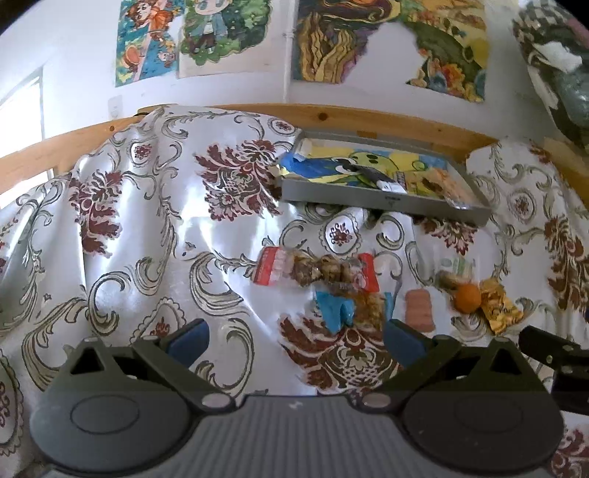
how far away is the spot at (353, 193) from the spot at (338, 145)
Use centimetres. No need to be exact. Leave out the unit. 24
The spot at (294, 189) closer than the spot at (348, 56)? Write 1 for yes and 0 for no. 1
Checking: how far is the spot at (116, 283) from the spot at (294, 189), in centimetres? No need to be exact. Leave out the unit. 28
